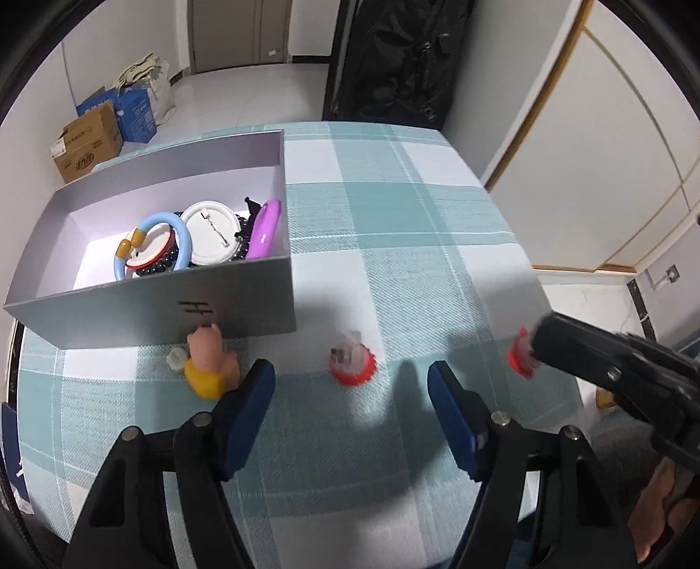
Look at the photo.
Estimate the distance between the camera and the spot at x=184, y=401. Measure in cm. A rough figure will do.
approximately 11 centimetres

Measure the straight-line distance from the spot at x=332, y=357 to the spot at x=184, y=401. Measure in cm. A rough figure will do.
approximately 8 centimetres

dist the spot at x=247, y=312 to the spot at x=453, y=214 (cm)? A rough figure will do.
approximately 17 centimetres

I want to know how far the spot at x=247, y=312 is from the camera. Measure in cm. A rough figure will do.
approximately 11 centimetres

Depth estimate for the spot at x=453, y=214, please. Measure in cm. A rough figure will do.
approximately 20 centimetres

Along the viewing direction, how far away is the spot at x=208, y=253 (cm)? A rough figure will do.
approximately 14 centimetres

